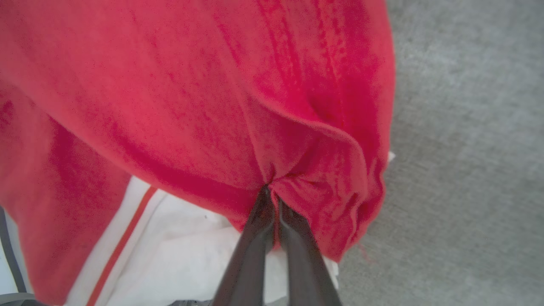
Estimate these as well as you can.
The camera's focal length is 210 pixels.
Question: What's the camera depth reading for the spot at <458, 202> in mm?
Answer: 65

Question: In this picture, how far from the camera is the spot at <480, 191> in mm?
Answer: 62

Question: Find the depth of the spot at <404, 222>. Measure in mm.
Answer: 71

